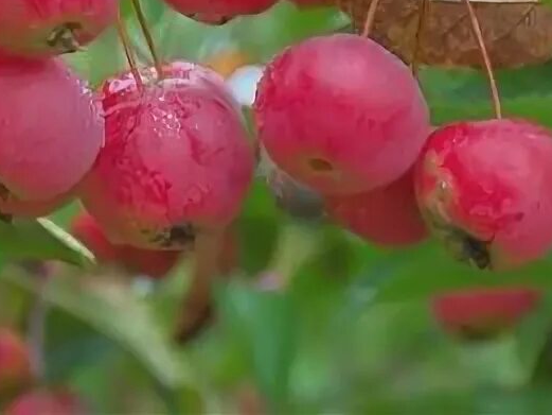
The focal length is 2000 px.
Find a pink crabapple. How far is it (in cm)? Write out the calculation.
Position in the image: (167, 157)
Opposite edges: (140, 246), (197, 66)
Apparent size = sqrt((197 - 140)^2 + (246 - 66)^2) = 189 px
Real size ≈ 3.2 cm
Depth = focal length * real size / apparent size = 2000 * 3.2 / 189 = 33.9 cm
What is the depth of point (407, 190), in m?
0.345
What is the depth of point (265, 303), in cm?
56.6
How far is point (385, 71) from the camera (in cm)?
32.6
